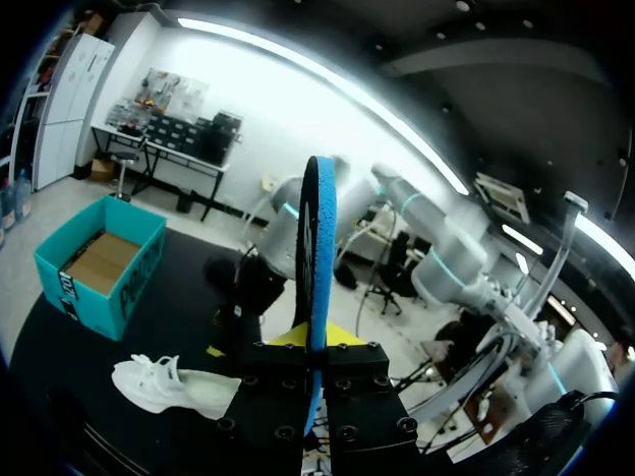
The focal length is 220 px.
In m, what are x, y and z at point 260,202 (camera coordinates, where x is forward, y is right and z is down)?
(2.832, -0.782, -0.479)

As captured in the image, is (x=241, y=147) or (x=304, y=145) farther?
(x=304, y=145)

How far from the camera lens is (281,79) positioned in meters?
2.41

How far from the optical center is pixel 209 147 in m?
2.24

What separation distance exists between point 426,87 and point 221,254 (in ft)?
11.64

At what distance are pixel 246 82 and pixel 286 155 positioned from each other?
126.2 cm

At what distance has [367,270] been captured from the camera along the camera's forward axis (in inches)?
160.47

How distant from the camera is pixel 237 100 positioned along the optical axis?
2369mm

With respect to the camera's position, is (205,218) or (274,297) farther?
(205,218)

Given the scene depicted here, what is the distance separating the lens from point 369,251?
13.794 ft

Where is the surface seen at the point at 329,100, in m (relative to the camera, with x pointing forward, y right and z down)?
(2.719, 0.169, -2.048)

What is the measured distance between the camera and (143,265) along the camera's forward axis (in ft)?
1.46

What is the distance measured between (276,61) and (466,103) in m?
2.85

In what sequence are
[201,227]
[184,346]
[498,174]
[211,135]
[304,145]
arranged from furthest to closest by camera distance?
[498,174], [304,145], [201,227], [211,135], [184,346]

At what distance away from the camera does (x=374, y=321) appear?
2539 millimetres

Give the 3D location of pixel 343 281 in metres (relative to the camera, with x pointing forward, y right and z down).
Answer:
(3.037, 0.373, 0.622)

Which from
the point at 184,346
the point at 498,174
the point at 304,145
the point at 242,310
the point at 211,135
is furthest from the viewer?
the point at 498,174

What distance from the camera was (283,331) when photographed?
1711 millimetres

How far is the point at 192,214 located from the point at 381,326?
2921 mm

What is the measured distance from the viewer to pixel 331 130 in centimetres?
292.7

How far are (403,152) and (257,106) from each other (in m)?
2.52

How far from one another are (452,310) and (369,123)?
4.90m

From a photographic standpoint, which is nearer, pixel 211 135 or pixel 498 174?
pixel 211 135
